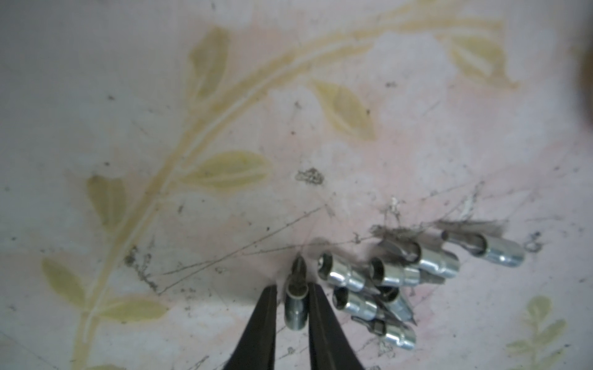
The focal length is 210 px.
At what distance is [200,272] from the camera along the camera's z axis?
0.288ft

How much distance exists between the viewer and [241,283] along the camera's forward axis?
92mm

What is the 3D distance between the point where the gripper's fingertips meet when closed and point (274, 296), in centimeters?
1.2

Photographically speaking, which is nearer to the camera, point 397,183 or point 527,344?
point 397,183

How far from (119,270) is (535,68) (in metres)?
0.163

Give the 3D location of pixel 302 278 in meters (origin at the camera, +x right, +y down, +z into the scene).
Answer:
(0.004, 0.039, 0.088)

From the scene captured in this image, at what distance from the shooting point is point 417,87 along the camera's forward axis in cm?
6.5

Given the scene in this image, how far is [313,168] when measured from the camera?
7.3 centimetres

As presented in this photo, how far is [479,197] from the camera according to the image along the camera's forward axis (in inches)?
3.30

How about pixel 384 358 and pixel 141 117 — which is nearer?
pixel 141 117

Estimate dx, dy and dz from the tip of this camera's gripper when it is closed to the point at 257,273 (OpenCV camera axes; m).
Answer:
(-0.015, -0.013, -0.005)

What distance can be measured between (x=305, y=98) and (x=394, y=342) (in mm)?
115

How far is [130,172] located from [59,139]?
2.1cm

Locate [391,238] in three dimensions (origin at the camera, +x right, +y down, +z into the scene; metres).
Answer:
(0.042, 0.023, 0.088)

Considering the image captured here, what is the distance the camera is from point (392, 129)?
0.070 metres

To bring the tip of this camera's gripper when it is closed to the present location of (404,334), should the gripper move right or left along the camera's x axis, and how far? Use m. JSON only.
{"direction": "right", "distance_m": 0.055}

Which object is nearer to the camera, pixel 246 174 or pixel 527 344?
pixel 246 174

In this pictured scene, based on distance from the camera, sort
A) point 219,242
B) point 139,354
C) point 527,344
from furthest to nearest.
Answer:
point 527,344 → point 139,354 → point 219,242

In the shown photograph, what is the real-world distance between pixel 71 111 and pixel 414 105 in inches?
4.12

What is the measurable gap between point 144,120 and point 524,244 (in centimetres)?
16.2

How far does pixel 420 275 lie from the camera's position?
88 millimetres

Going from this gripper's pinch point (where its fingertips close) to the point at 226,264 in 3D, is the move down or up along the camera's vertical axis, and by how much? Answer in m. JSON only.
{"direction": "up", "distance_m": 0.018}

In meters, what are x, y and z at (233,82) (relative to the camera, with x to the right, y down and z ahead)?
(-0.017, -0.027, 0.061)

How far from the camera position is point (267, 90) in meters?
0.063

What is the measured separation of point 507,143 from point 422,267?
2.08 inches

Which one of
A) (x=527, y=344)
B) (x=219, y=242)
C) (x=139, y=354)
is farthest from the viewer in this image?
(x=527, y=344)

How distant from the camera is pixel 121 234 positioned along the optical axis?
7.8 cm
